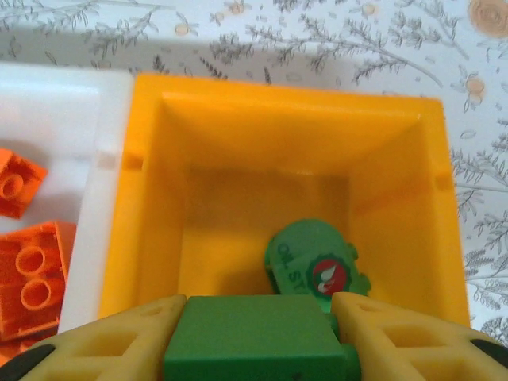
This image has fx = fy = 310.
1. By how much, and which way, is the white bin at <48, 102> off to the side of the gripper?
left: 7.6 cm
2. how much further forward from the gripper tips to the open orange-yellow bin at <151, 198>
2.9 cm
3. In which direction and by how much should the end effector translate sideways to align with the green brick at <254, 336>?
left: 0.2 cm
4. How much further along its pointing direction must the tool tip go to reach the level of the white bin at <48, 102>?
4.6 cm
5. In the image seen by the wrist camera, must the arm shift upward or downward to aim at the white bin at <48, 102>?
up
6. The open orange-yellow bin at <151, 198> sideways from the fingers: how far?
left: 3.8 cm
7. Depth of the green brick at <254, 336> from the viewer?
6.8 cm
